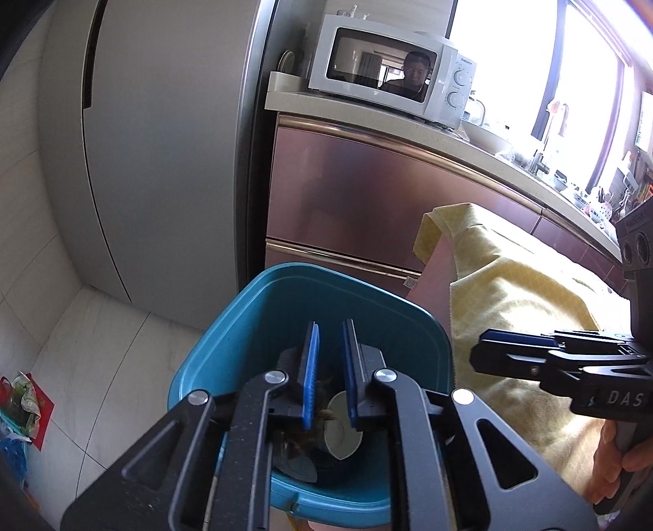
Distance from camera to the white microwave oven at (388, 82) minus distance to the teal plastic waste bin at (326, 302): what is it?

28.1 cm.

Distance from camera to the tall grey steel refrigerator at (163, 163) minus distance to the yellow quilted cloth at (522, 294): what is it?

23.3 cm.

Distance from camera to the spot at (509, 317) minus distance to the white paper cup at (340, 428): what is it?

-6.3 cm.

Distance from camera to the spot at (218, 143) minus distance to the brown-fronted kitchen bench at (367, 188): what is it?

-13.2 cm.

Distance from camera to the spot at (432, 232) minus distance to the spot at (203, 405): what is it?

37.0 cm.

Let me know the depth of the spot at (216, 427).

6.1 cm.

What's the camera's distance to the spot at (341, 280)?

23.9 cm.

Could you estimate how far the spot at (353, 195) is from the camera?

54.8 cm.

